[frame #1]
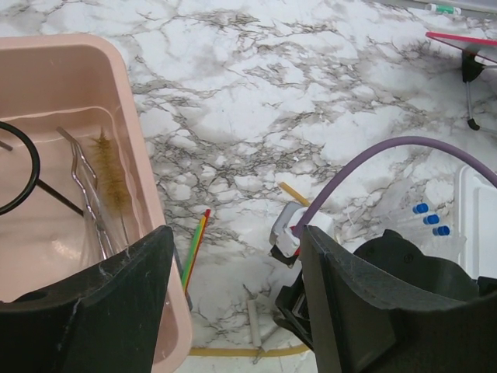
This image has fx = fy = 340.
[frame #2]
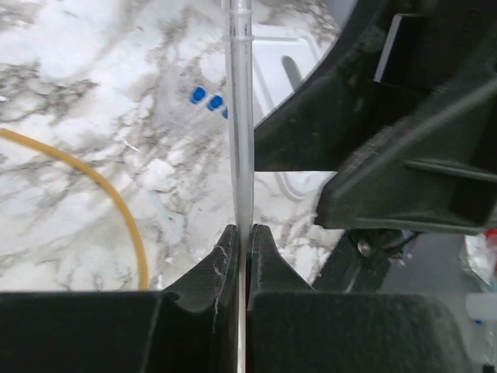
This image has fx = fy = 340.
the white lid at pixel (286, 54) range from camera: 57.7 centimetres
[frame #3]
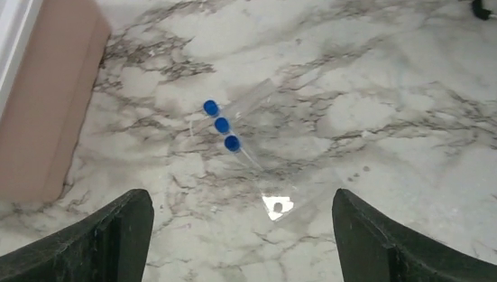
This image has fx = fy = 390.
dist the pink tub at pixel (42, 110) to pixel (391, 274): 41.5 centimetres
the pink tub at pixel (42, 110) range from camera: 41.2 centimetres
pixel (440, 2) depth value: 42.5 centimetres
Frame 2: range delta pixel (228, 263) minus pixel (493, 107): -2.7 centimetres
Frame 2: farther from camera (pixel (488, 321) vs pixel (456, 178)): pixel (488, 321)
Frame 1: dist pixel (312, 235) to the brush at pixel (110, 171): 30.3 centimetres
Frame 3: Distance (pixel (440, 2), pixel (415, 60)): 7.3 centimetres
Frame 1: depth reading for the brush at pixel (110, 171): 37.2 centimetres
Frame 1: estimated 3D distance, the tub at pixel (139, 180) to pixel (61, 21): 30.4 centimetres
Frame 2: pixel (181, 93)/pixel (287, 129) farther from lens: pixel (181, 93)
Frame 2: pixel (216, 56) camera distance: 49.3 centimetres
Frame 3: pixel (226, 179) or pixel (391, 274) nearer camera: pixel (391, 274)
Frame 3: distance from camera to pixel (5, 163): 37.3 centimetres
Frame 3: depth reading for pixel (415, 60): 41.3 centimetres
